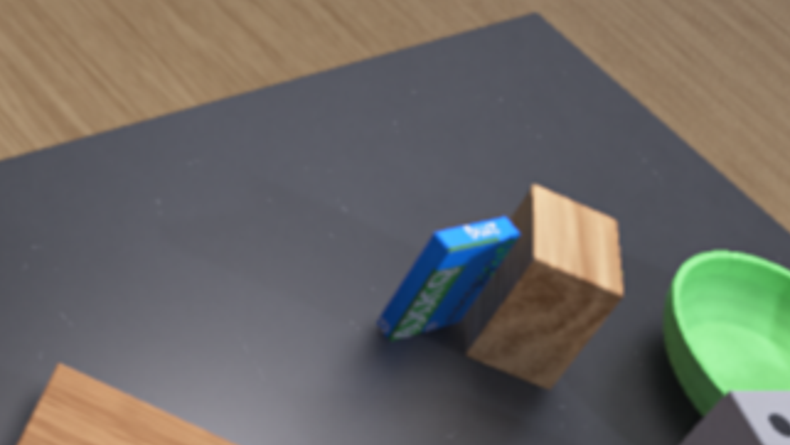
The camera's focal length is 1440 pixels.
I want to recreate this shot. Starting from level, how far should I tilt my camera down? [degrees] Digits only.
35
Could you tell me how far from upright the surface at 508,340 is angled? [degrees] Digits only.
0
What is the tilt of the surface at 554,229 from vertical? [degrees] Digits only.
90
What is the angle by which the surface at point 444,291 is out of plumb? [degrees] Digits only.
0
